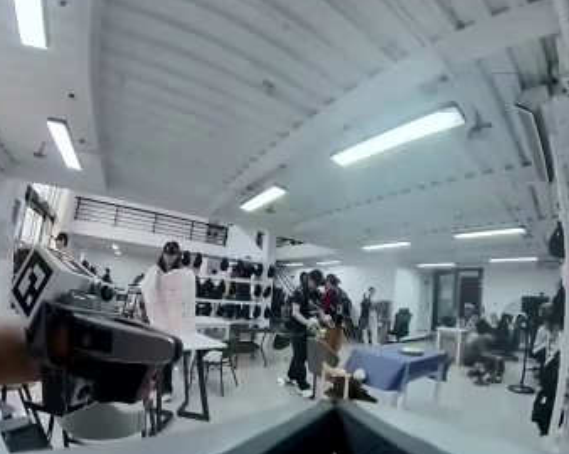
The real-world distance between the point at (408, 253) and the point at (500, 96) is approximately 336 centimetres.
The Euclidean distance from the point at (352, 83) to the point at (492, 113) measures 122 centimetres.
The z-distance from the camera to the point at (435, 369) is 179 centimetres.
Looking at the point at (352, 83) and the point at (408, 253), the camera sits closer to the point at (352, 83).
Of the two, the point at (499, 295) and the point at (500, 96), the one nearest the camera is the point at (500, 96).
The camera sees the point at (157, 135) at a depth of 301 centimetres.
